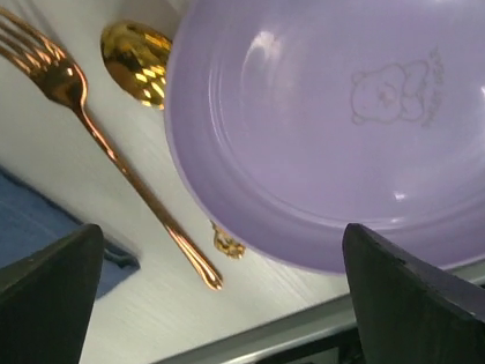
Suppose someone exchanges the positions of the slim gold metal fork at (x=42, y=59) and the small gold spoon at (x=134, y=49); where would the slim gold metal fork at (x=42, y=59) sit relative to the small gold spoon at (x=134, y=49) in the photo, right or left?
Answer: right
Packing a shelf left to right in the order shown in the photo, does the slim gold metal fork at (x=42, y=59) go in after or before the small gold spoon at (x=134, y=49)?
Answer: before
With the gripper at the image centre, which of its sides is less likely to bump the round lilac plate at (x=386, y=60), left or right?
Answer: left
